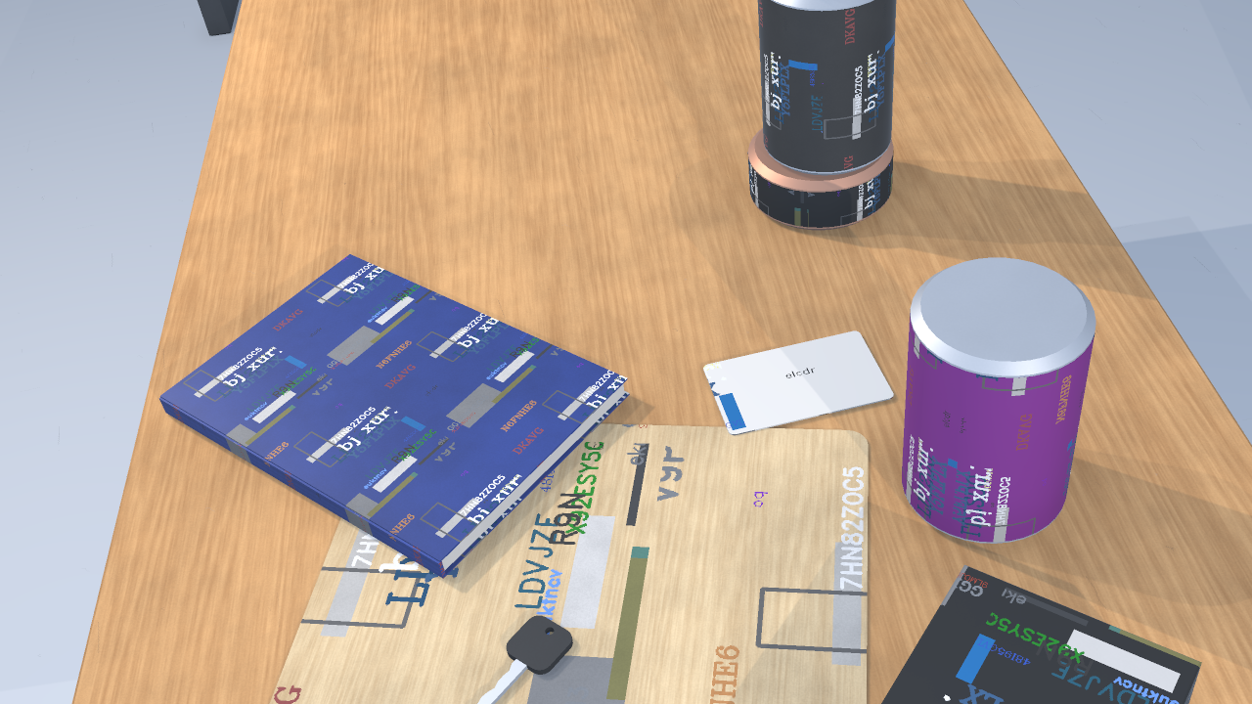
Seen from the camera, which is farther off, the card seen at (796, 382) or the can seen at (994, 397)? card
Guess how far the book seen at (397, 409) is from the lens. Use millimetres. 679
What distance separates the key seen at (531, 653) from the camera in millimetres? 569
